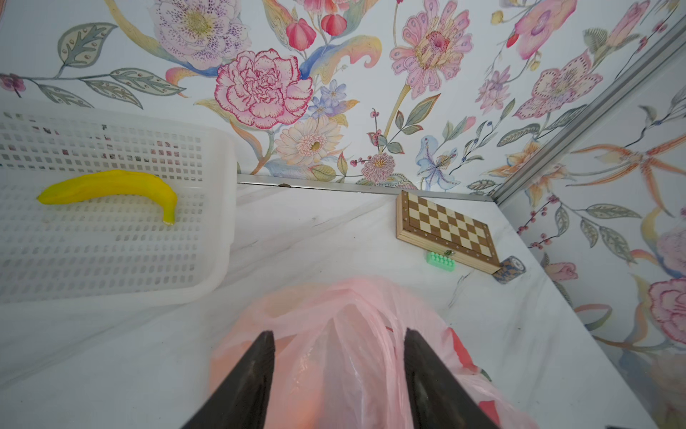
Prompt: Checking: how far is the spot at pixel 474,72 from the spot at pixel 151,209? Answer in centimetres. A rough figure will do. Use a full sentence.
Response: The actual distance between the spot at pixel 474,72 and the spot at pixel 151,209 is close to 62 cm.

Prompt: Find the depth of the spot at pixel 468,42. Answer in centimetres. A rough figure will do. Use a full sentence.
Response: The spot at pixel 468,42 appears at a camera distance of 43 cm.

Prompt: Based on this photo, what's the distance between the spot at pixel 451,84 and the spot at pixel 72,204? Answer in centimetres. A rough figure will do. Use a full sentence.
Response: The direct distance between the spot at pixel 451,84 and the spot at pixel 72,204 works out to 66 cm.

